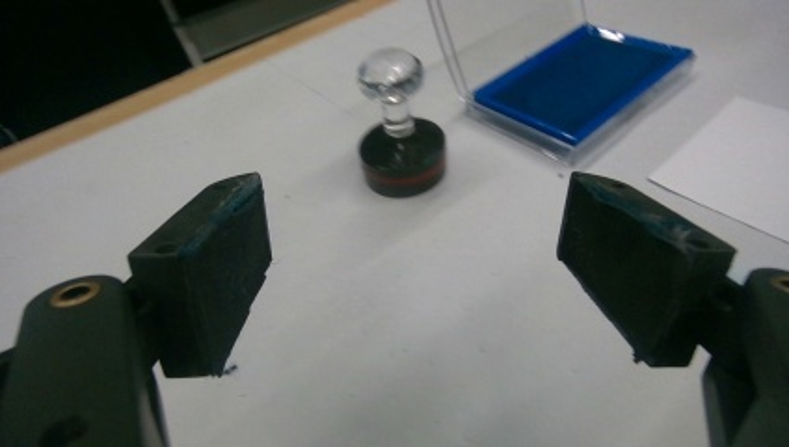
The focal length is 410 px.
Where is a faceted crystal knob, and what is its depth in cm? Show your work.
Position in the image: (389, 73)
Opposite edges: (390, 49), (390, 135)
Size in pixels = 135 - 49 = 86 px
Physical size ~ 4.4 cm
Depth = focal length * physical size / size in pixels = 410 * 4.4 / 86 = 21.0 cm
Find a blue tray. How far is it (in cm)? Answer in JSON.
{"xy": [574, 84], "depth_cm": 25.4}
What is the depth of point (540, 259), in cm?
19.0
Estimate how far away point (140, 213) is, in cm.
25.0
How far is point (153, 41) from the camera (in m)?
1.347
